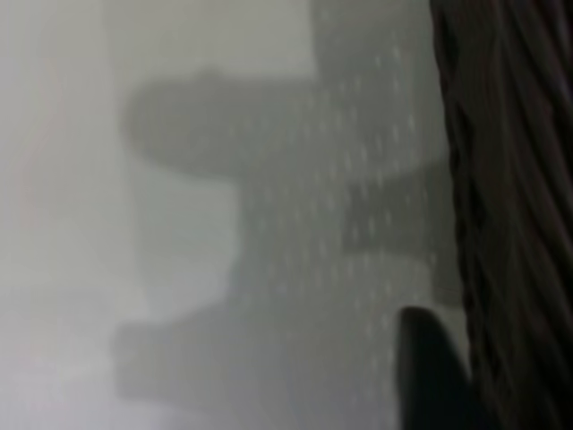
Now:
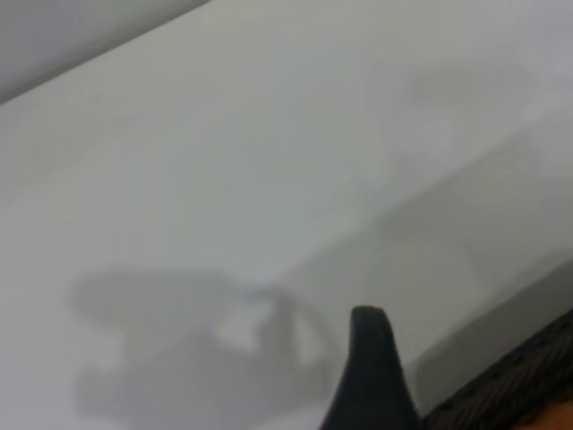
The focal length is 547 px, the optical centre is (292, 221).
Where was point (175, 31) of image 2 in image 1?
out of view
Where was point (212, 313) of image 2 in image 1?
[250, 175]
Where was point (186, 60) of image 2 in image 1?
out of view
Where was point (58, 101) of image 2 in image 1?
out of view
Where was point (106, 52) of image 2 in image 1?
out of view
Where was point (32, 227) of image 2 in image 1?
out of view
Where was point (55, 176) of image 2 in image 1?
out of view
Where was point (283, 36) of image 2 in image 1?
out of view
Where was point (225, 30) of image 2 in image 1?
out of view
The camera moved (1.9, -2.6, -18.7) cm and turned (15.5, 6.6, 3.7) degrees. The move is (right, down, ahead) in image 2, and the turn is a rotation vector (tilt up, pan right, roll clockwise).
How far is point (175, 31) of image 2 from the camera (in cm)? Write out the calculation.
In image 1: out of view, so can't triangulate
Estimated depth ~ 38.9 cm
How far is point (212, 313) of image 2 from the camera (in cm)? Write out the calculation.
In image 1: (250, 175)
Lens distortion: small
Corrected for the turn = (250, 175) rotated by (-15.5, -6.6, -3.7) degrees = (186, 330)
Disparity in x = 186 - 212 = -26 px
Pixels from centre = 186 - 292 = -106 px
Depth = (focal length * move right - pixels from centre * move ahead) / disparity = (547 * 1.9 - (-106) * (-18.7)) / (-26) = (1039.3 - 1982.2) / (-26) = -942.9 / (-26) = 36.3 cm
